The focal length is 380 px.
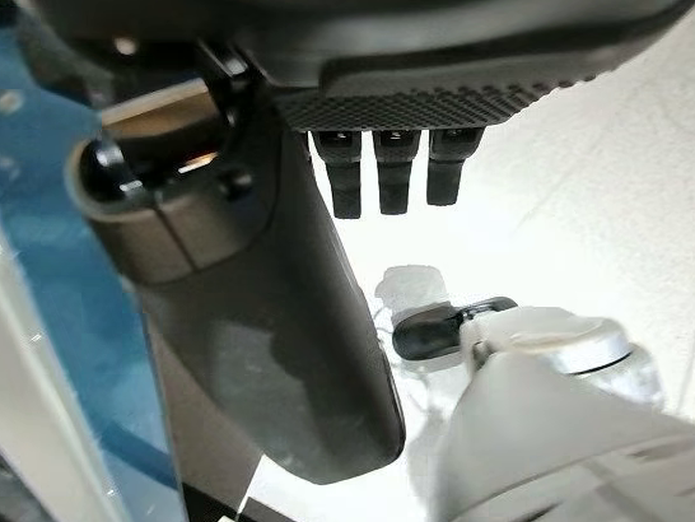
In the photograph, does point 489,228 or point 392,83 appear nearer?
point 392,83

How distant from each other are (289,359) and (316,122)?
1.99 inches

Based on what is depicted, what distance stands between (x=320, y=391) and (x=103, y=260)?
0.627 feet

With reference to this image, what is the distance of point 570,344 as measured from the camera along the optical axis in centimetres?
26.1

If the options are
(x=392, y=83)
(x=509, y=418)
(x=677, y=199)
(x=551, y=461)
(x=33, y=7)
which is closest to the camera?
(x=33, y=7)

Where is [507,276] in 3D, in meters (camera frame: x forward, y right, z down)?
(0.605, 0.258, 0.026)

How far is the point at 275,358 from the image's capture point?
6.3 centimetres

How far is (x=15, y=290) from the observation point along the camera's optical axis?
0.18 meters

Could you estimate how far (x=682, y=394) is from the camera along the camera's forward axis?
1.797ft

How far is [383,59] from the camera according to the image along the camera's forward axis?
0.193 feet

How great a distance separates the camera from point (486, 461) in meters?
0.16

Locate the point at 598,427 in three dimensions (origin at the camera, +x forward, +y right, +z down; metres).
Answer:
(0.145, 0.100, 0.066)

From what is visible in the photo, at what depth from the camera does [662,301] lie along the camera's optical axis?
55.6 cm

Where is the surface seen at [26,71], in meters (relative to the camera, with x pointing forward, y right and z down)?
(0.154, -0.121, -0.071)

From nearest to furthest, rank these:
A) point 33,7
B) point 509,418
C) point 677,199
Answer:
point 33,7 < point 509,418 < point 677,199

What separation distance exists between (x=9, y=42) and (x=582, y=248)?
654 millimetres

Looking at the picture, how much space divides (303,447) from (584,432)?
130 mm

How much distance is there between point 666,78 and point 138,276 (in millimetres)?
785

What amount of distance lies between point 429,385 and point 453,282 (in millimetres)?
173

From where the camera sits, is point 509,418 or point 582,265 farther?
point 582,265

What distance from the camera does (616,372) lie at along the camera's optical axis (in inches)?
9.92

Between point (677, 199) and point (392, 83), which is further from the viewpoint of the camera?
point (677, 199)

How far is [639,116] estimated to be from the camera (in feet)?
1.90
